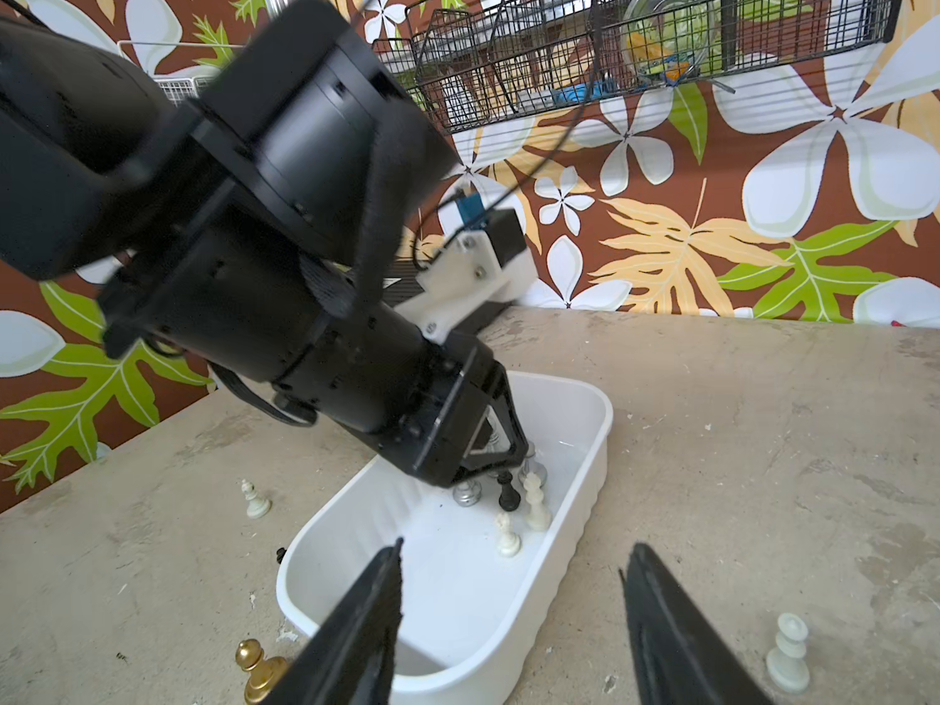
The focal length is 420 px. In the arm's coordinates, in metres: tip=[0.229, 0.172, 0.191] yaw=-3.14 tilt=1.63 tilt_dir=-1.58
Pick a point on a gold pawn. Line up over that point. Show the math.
Gold pawn: pixel (256, 664)
Spot straight below the gripper: below the image
Offset right in the image: about -0.186 m
Offset up in the image: about 0.089 m
Image right, in the arm's axes = (cos(yaw), sin(yaw)) = (cos(-3.14), sin(-3.14)) = (-1.000, -0.002)
Image up, in the arm's axes = (-sin(yaw), cos(yaw)) = (0.002, -1.000)
Move = offset right * image right + offset up * image up = -0.186 * (-1.000, -0.002) + 0.089 * (0.002, -1.000) = (0.186, -0.089) m
Goal = tip + move = (0.229, 0.172) + (0.186, -0.089) = (0.415, 0.083) m
Distance to move = sqrt(0.186^2 + (-0.089)^2) = 0.206 m
Lined up to begin with (within 0.02 m)? 0.206 >= 0.02, so no
